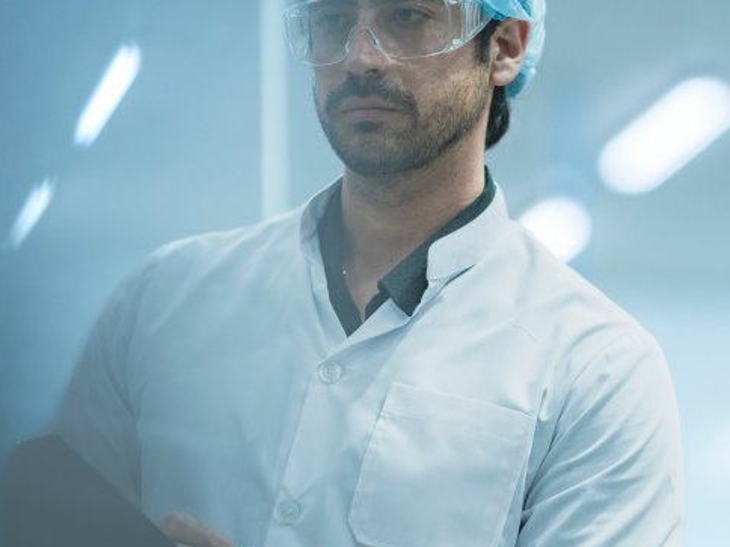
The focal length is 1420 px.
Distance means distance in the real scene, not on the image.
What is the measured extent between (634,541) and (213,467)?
32 centimetres

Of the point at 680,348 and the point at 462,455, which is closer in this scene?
the point at 462,455

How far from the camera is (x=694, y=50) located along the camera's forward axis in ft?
9.32

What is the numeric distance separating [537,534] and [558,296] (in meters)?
0.21

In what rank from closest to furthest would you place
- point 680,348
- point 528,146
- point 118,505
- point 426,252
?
point 118,505 < point 426,252 < point 528,146 < point 680,348

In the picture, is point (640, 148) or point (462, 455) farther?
point (640, 148)

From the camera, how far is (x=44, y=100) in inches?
41.6

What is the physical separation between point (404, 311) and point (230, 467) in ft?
0.59

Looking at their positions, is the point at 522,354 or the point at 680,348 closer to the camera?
the point at 522,354

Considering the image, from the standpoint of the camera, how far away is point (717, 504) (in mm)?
2890

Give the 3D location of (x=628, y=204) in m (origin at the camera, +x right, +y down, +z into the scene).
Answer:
(0.37, -0.10, 1.97)

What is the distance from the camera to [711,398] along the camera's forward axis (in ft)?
9.23

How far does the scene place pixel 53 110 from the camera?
1.06 m

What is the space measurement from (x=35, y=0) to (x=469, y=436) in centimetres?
45

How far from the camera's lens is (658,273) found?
2.55m

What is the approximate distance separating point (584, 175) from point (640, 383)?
0.73 m

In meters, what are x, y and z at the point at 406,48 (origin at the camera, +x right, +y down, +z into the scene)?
(0.03, -0.17, 1.08)

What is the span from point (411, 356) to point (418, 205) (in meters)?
0.13

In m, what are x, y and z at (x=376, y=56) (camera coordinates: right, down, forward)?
(0.01, -0.16, 1.07)

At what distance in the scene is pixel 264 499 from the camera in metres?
1.07

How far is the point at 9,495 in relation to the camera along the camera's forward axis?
100cm

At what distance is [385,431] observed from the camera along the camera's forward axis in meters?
1.06

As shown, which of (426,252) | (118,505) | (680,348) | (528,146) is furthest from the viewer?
(680,348)
